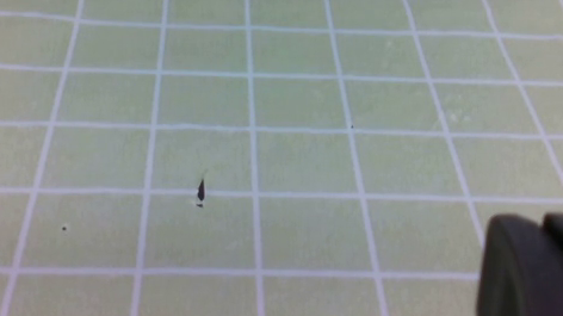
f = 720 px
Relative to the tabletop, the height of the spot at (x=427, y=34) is 0.0 cm.
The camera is 25.5 cm above the tabletop.
